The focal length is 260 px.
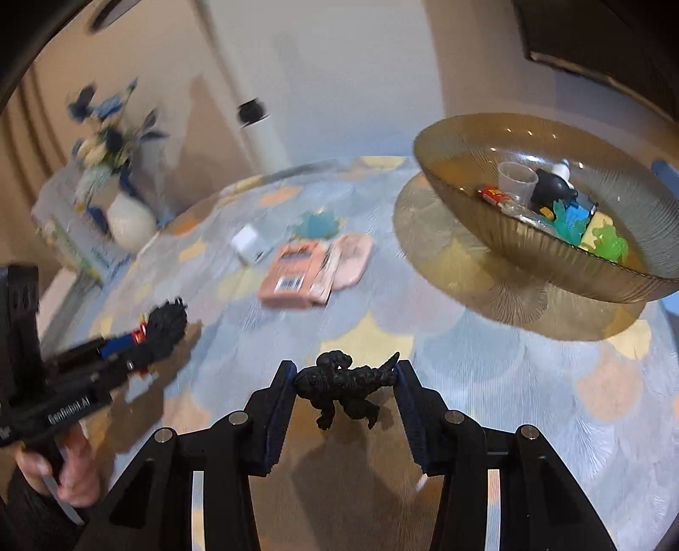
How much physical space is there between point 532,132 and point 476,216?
0.634 feet

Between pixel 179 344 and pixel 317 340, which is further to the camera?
pixel 179 344

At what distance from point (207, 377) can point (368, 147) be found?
361 millimetres

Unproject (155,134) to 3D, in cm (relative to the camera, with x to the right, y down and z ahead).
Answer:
(-32.8, -29.2, 30.0)

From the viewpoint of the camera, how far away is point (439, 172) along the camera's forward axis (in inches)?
7.58

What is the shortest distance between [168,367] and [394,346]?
7.43 inches

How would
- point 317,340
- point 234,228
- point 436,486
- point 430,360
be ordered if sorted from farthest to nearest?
point 234,228 → point 317,340 → point 430,360 → point 436,486

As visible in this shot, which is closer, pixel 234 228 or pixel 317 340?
pixel 317 340

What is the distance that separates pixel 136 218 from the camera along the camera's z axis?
1.159ft

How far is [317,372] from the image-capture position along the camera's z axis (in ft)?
0.36

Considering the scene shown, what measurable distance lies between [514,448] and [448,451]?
0.074 ft

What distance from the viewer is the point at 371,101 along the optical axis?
284 millimetres

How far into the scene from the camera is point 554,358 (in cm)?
10.8

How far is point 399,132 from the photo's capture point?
1.030ft

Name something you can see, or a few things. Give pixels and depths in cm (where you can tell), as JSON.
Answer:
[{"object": "amber glass bowl", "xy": [488, 229]}, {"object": "black dinosaur toy", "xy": [344, 384], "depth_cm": 10.6}]

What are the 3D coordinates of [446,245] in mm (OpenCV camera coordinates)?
(79, -41, 185)

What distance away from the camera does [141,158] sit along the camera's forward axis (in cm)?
37.8

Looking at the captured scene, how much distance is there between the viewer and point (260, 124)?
25.8 cm
